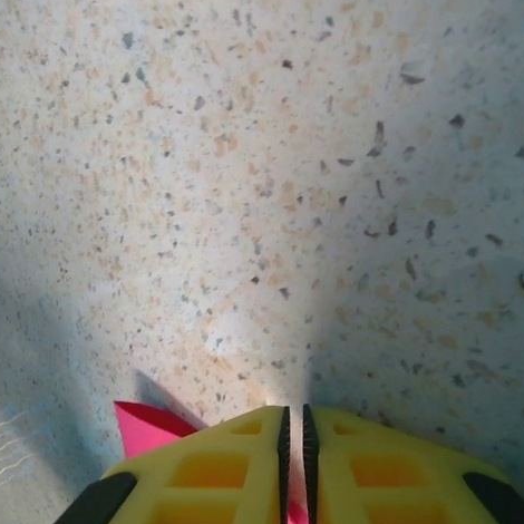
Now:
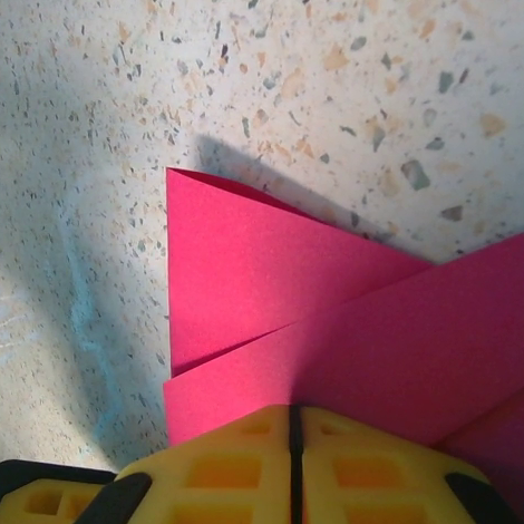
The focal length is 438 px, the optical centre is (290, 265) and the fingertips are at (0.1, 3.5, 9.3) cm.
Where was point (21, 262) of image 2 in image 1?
[30, 424]
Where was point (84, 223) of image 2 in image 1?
[70, 410]
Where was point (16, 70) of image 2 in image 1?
[18, 305]
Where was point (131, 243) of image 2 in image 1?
[100, 430]
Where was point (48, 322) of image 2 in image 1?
[53, 470]
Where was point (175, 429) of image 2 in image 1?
out of view
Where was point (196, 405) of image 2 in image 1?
out of view
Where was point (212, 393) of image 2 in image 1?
out of view
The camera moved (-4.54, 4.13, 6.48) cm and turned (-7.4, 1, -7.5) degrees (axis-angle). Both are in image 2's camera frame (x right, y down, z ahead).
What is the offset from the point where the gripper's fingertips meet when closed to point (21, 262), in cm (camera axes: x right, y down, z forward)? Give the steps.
Same point in image 1: (30, 424)
Lens distortion: small
Corrected for the turn = (30, 424) rotated by (7.4, -1, 7.5) degrees = (14, 330)
Disparity in y = 330 − 262 = 68 px
Pixels from centre = 330 − 265 = 65 px
Depth = (focal length × move down − pixels from centre × move ahead) / disparity = (438 × 4.13 − 65 × 6.48) / 68 = (1808.94 − 421.2) / 68 = 1387.74 / 68 = 20.4 cm
Right of the camera ≈ -12.7 cm
Down from the camera ≈ -0.1 cm
From the fingertips = (right, down, depth) − fingertips = (-12.7, -0.1, 20.4) − (0.1, 3.5, 9.3) = (-12.8, -3.6, 11.1) cm
Is that point where the fingertips would close? no
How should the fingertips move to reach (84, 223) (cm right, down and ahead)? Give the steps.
Same point in image 1: (70, 410)
Lens distortion: small
Corrected for the turn = (70, 410) rotated by (7.4, -1, 7.5) degrees = (54, 321)
Disparity in y = 321 − 223 = 98 px
Pixels from centre = 321 − 265 = 56 px
Depth = (focal length × move down − pixels from centre × move ahead) / disparity = (438 × 4.13 − 56 × 6.48) / 98 = (1808.94 − 362.88) / 98 = 1446.06 / 98 = 14.8 cm
Right of the camera = (x − centre x) × depth / focal length = (84 − 290) × 14.8 / 438 = -7.0 cm
Down from the camera = (y − centre y) × depth / focal length = (223 − 265) × 14.8 / 438 = -1.4 cm
From the fingertips = (right, down, depth) − fingertips = (-7.0, -1.4, 14.8) − (0.1, 3.5, 9.3) = (-7.1, -4.9, 5.5) cm
Is that point where the fingertips would close? no
